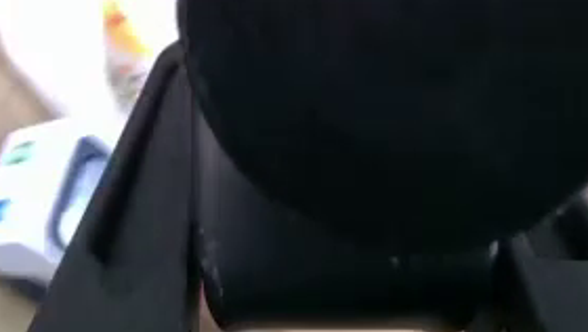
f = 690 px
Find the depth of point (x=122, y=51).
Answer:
51.2 cm.
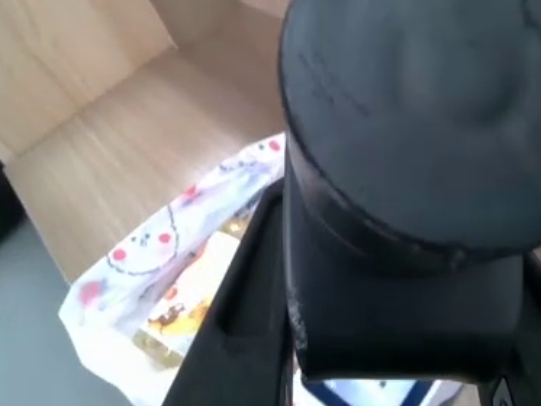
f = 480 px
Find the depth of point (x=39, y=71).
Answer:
73.0 cm.
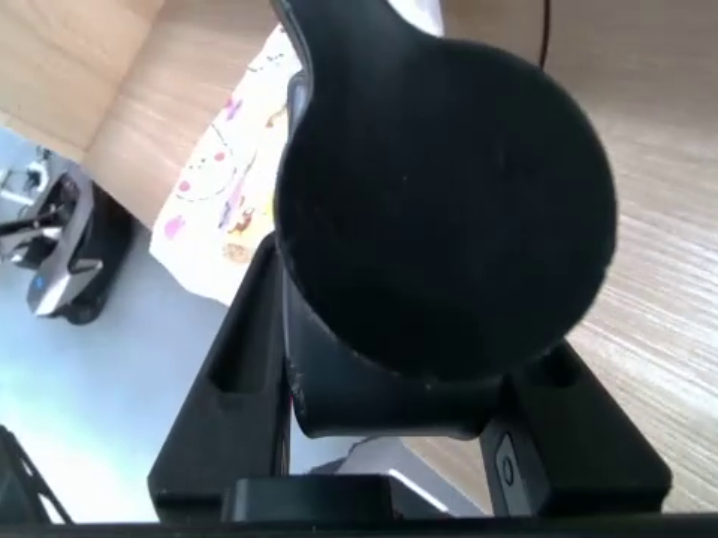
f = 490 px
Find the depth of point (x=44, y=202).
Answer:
178.5 cm.
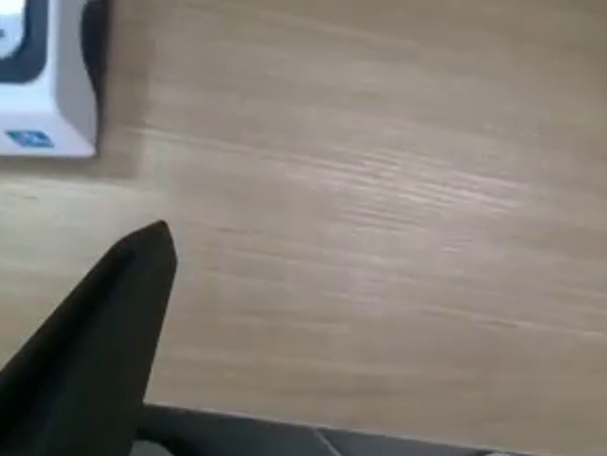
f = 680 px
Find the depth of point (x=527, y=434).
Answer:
33.0 cm.
